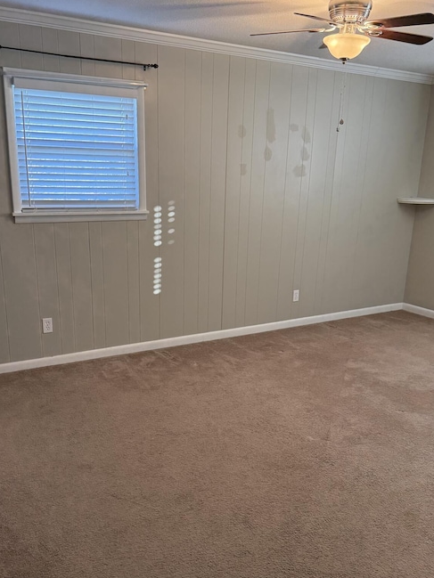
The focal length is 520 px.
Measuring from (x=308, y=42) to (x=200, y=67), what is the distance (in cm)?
86

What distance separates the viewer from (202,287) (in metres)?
4.72

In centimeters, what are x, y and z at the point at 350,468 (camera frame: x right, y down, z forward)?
(72, 97, 278)

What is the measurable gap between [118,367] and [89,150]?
167 centimetres

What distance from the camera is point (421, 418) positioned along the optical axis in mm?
3416

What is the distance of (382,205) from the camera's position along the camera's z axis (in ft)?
18.8

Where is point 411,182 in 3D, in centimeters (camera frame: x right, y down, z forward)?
(214, -118, 590)

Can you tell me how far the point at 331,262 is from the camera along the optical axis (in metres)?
5.50

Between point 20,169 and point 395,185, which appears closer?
point 20,169

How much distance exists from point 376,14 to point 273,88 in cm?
133

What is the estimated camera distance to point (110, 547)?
2135 millimetres

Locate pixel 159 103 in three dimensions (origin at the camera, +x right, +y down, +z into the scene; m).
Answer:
(-0.46, -1.45, 4.20)

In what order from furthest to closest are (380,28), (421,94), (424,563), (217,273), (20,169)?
(421,94) > (217,273) > (20,169) > (380,28) > (424,563)

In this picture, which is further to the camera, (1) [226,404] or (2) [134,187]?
(2) [134,187]

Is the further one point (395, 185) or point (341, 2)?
point (395, 185)

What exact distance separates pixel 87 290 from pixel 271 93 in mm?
2360

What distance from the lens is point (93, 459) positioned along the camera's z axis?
2.79 m

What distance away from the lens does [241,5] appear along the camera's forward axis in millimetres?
3307

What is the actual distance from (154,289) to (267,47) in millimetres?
2214

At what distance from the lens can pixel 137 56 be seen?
13.3 ft

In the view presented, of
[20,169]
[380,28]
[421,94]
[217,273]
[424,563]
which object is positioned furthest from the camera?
[421,94]

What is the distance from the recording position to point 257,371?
13.5 feet

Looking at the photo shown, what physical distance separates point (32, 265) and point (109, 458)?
1.75 metres
